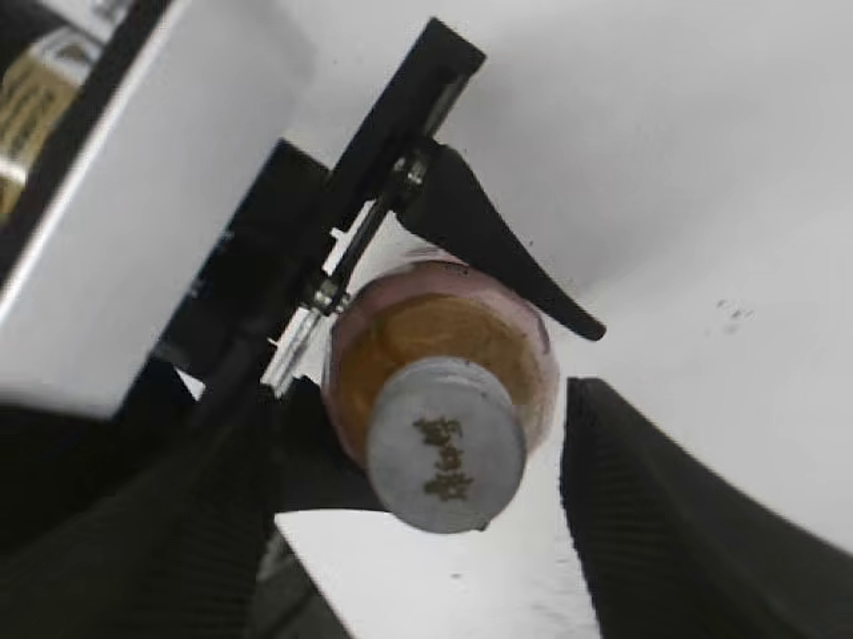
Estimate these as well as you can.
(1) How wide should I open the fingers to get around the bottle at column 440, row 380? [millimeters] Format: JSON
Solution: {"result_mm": 59}
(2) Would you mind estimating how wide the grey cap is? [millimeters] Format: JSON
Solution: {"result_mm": 29}
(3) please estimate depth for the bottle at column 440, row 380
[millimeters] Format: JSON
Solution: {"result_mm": 120}
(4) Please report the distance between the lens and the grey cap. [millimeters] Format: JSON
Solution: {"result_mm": 119}
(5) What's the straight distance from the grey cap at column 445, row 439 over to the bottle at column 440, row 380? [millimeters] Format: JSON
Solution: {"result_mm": 11}
